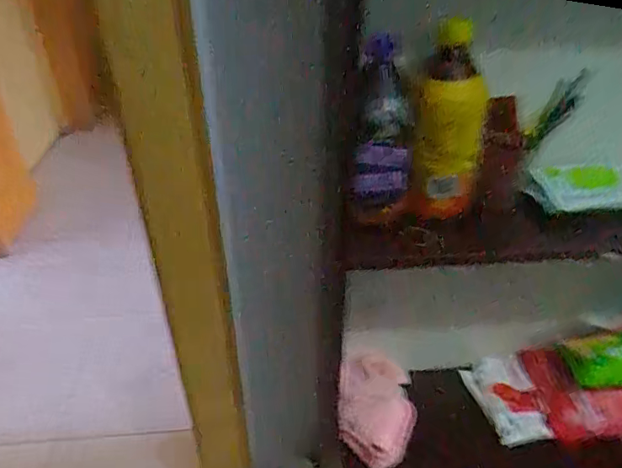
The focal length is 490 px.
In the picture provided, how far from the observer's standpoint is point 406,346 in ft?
2.809

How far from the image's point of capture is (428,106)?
0.529 metres

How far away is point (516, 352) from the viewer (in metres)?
0.868

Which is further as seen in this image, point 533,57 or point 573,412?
point 573,412

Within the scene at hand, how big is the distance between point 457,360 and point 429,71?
580mm

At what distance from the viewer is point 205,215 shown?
480mm

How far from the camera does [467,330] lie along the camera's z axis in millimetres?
844

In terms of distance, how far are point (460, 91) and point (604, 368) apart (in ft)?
1.719

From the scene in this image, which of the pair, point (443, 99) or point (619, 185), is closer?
point (443, 99)

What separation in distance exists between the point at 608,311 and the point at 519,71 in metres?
0.521

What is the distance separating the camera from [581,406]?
0.758 meters

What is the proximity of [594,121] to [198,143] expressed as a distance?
0.475 m

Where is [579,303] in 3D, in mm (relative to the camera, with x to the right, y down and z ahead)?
(454, 117, 823)

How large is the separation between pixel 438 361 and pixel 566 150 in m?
0.446

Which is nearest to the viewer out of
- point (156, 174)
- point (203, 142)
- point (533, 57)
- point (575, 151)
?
point (203, 142)

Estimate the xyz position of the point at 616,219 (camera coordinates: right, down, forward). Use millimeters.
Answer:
(458, -21, 730)

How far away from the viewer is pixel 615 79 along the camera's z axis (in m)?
0.541

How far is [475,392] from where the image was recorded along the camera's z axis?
89.4 centimetres

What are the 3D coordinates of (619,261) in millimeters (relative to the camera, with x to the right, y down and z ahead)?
(495, 45, 780)

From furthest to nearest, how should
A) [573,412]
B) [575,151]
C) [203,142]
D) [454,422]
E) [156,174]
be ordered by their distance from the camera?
[454,422] → [573,412] → [575,151] → [156,174] → [203,142]

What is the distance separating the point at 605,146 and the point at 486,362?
0.438 metres

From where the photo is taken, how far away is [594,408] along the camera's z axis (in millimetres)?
756

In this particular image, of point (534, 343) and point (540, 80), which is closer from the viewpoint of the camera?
point (540, 80)
